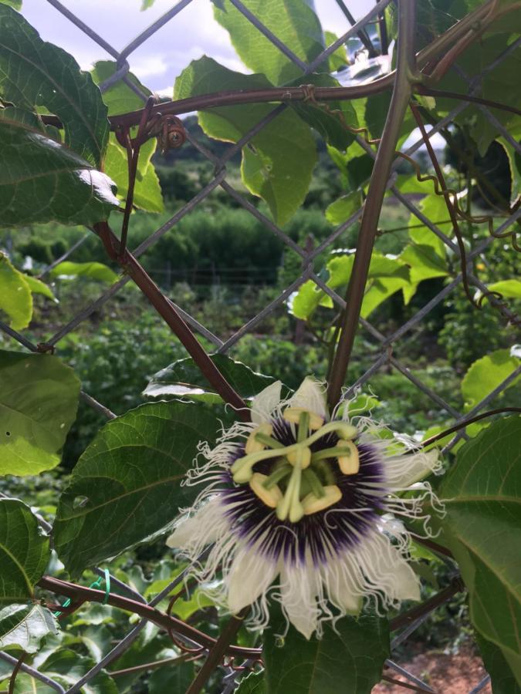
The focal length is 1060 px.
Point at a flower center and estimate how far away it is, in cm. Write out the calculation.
Position in the image: (297, 466)
Edge pixels: (237, 483), (353, 443)
Apparent size = √((353 − 237)² + (483 − 443)²) = 123 px
Real size ≈ 3.1 cm
Depth = focal length × real size ÷ apparent size = 1060 × 3.1 ÷ 123 = 26.7 cm
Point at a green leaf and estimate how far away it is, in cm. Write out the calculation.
Position in the image: (130, 482)
Edge pixels: (62, 560), (196, 405)
Apparent size = √((196 − 62)² + (560 − 405)²) = 205 px
Real size ≈ 5.8 cm
Depth = focal length × real size ÷ apparent size = 1060 × 5.8 ÷ 205 = 30.0 cm
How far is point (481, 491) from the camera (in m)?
0.287
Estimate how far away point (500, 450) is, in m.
0.289
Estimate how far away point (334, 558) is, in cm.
27.2
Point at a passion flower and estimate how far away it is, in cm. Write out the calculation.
Position in the image: (306, 512)
Edge pixels: (167, 540), (431, 491)
Apparent size = √((431 − 167)² + (540 − 491)²) = 269 px
Real size ≈ 7.0 cm
Depth = focal length × real size ÷ apparent size = 1060 × 7.0 ÷ 269 = 27.6 cm
